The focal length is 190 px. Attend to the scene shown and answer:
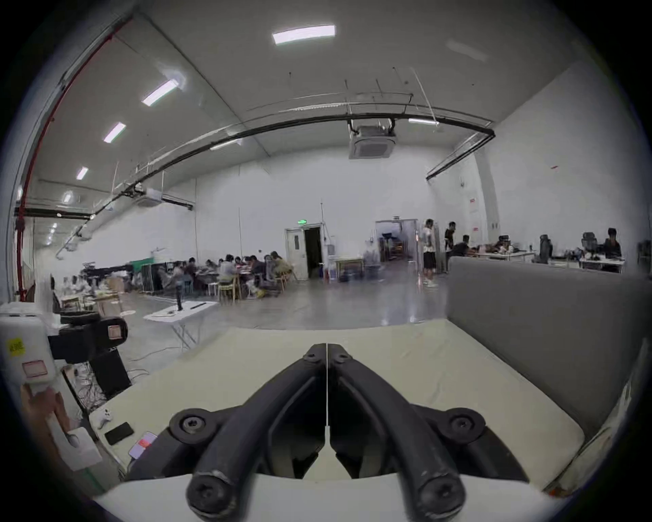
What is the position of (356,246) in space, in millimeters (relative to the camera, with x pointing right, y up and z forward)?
(1142, 544, 7250)

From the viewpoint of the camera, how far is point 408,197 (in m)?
6.990

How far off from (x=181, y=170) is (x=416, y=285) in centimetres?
1038.3

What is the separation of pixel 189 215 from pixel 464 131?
494.46 inches

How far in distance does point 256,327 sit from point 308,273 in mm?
4855

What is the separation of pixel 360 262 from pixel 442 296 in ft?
11.074

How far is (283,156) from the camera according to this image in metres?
7.264

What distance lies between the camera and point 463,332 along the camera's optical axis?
1047 mm

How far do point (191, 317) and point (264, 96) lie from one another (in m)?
5.185

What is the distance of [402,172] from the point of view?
273.84 inches

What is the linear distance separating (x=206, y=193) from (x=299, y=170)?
457.1 centimetres

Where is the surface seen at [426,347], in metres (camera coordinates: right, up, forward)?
(0.607, -0.521, 0.993)

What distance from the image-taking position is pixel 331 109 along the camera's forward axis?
4.395 m

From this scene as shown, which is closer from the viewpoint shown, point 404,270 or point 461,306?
point 461,306

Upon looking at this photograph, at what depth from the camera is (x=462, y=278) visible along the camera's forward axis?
43.91 inches

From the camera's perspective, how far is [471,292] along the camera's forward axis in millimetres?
1001

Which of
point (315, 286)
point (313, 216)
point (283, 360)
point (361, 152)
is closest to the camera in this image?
point (283, 360)

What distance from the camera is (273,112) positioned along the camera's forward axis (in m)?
4.236

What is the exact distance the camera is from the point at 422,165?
685.9cm

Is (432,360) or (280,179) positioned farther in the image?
(280,179)

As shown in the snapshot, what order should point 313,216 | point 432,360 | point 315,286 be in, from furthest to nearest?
1. point 313,216
2. point 315,286
3. point 432,360

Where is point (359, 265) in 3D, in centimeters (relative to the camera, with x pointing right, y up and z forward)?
(117.5, -15.3, 669.7)

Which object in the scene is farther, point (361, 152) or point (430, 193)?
point (430, 193)
